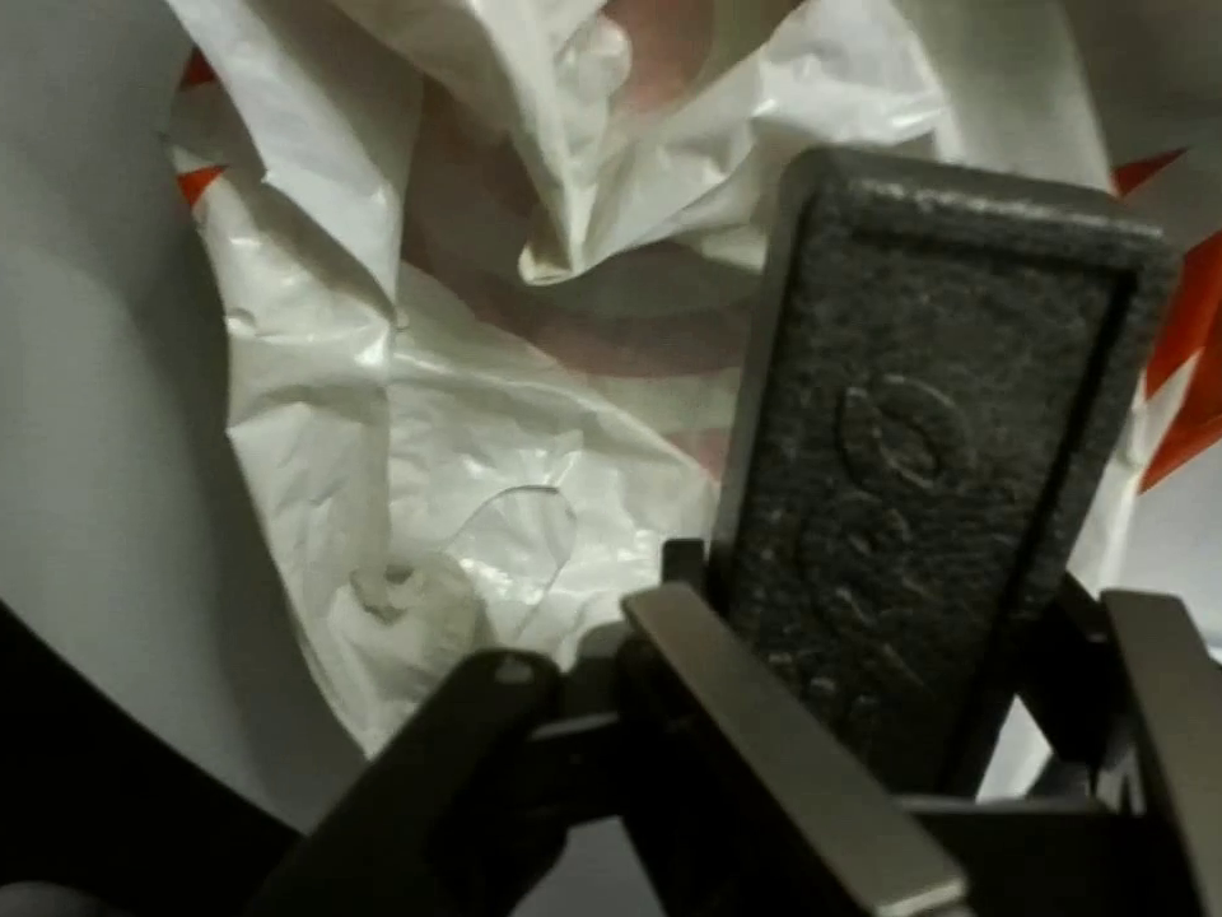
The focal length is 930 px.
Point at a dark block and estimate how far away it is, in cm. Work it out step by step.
Pixel: (969, 284)
Endpoints: (735, 436), (1086, 510)
Apparent size = sqrt((1086 - 735)**2 + (510 - 436)**2) = 359 px
Physical size ~ 5.3 cm
Distance = focal length * physical size / apparent size = 930 * 5.3 / 359 = 13.7 cm
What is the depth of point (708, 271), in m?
0.284
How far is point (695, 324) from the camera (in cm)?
29.7
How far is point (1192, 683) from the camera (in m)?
0.114
